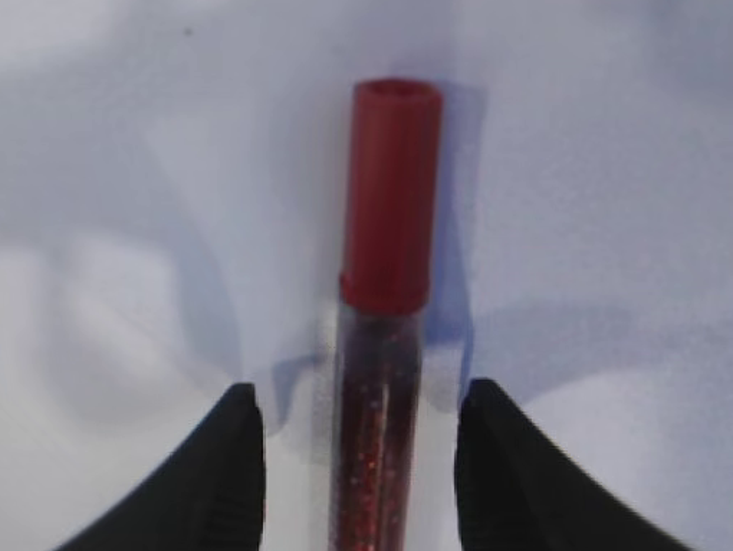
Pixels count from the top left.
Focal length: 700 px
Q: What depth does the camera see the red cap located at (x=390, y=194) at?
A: The red cap located at (x=390, y=194) sits about 9.9 centimetres away.
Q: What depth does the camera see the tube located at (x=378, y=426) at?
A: The tube located at (x=378, y=426) sits about 11.7 centimetres away.
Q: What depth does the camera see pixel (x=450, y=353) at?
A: Pixel (x=450, y=353) sits about 12.4 centimetres away.
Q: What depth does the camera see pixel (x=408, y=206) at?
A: Pixel (x=408, y=206) sits about 10.0 centimetres away.
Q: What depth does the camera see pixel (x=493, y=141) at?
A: Pixel (x=493, y=141) sits about 10.5 centimetres away.
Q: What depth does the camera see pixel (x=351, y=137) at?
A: Pixel (x=351, y=137) sits about 10.0 centimetres away.
